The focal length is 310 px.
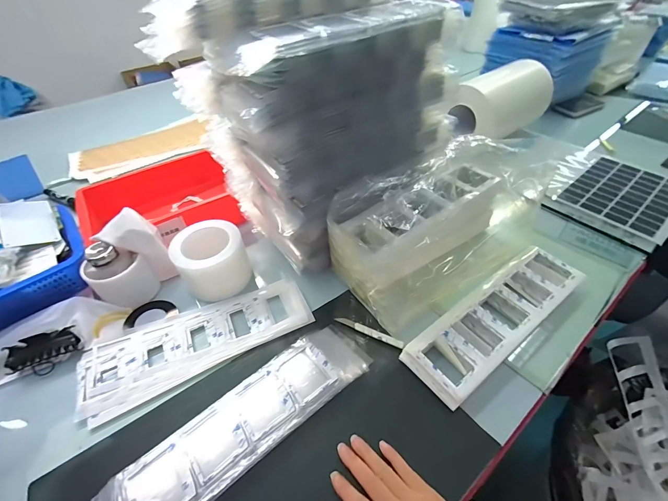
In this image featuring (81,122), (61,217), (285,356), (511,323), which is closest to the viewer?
(285,356)

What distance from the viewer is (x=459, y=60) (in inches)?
60.96

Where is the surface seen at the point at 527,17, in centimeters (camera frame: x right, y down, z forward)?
(55.8, -67.2, 90.7)

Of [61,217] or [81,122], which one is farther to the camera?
[81,122]

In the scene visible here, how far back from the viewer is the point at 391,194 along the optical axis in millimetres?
367

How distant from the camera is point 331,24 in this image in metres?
0.376

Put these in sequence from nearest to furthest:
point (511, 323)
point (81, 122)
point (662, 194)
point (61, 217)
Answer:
point (511, 323), point (61, 217), point (662, 194), point (81, 122)

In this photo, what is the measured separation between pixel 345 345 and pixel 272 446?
0.511 feet

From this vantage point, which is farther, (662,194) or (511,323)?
(662,194)

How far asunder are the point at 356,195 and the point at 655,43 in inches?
66.55

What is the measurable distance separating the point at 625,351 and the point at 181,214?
893 millimetres

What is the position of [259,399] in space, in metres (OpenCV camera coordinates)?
(-0.095, 0.190, 0.401)

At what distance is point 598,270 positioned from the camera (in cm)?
55.5

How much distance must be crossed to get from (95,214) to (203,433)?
1.675 ft

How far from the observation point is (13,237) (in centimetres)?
51.2

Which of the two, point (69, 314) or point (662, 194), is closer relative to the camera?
point (69, 314)

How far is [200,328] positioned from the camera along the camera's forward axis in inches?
19.39

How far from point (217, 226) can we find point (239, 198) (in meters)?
0.061

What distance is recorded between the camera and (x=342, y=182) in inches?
18.64

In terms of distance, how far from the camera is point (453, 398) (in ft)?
1.278

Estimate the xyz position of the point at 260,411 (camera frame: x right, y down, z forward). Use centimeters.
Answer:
(-9.1, 20.1, 39.2)

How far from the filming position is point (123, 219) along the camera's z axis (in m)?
0.495

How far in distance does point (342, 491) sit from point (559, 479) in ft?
1.408
